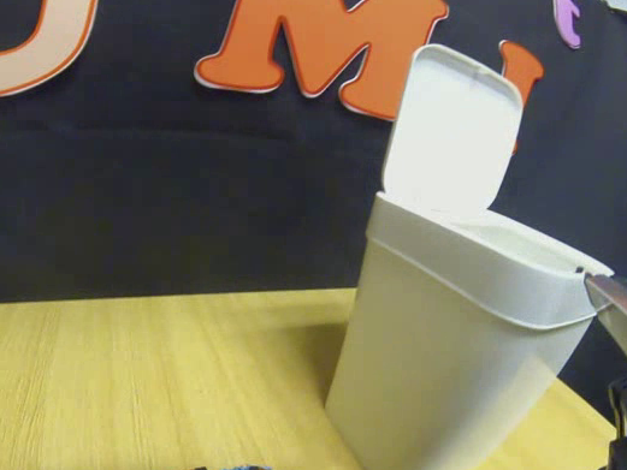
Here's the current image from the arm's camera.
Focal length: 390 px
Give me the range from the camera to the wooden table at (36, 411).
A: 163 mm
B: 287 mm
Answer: B
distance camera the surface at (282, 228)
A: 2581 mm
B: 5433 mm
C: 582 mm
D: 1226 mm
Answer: C
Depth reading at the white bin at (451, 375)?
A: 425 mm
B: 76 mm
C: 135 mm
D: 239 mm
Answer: D
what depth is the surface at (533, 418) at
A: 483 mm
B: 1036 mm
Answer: A
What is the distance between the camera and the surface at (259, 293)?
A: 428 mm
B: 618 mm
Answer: B
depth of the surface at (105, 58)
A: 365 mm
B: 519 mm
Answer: A
